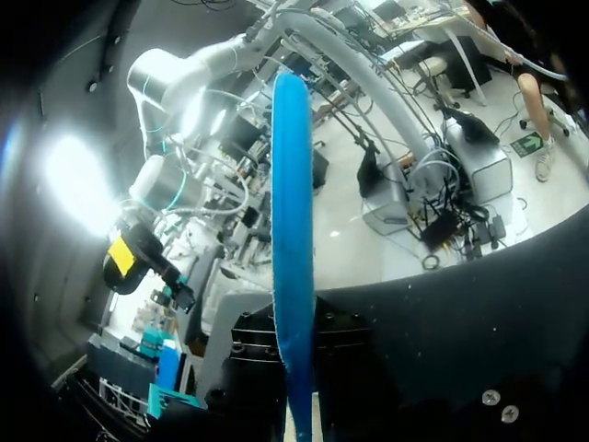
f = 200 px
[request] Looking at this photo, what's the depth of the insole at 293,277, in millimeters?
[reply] 60
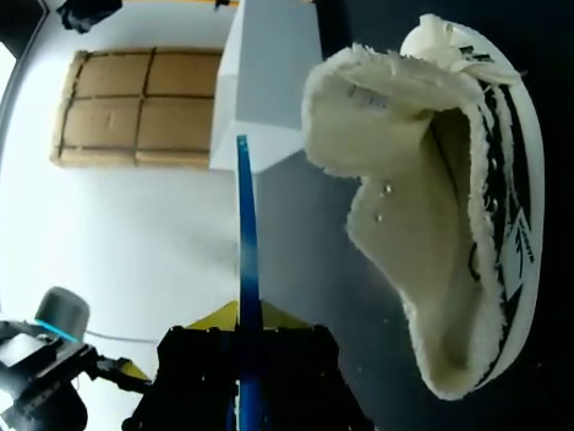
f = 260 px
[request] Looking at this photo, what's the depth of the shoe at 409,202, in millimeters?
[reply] 145
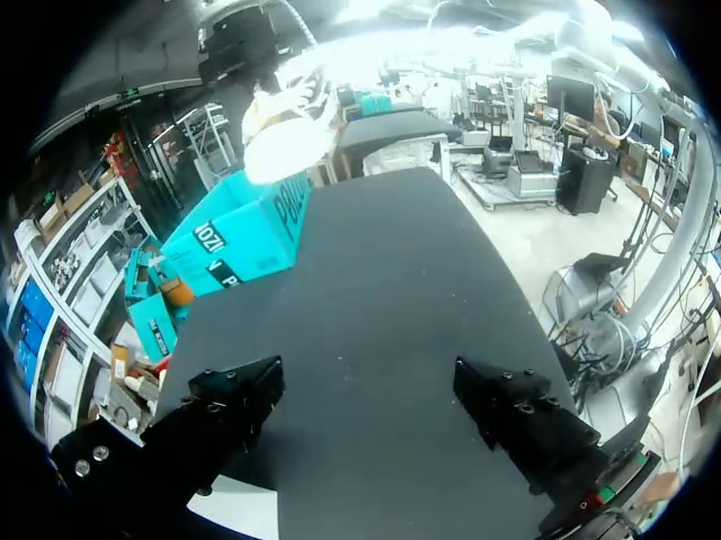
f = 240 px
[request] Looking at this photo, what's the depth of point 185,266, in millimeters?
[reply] 407
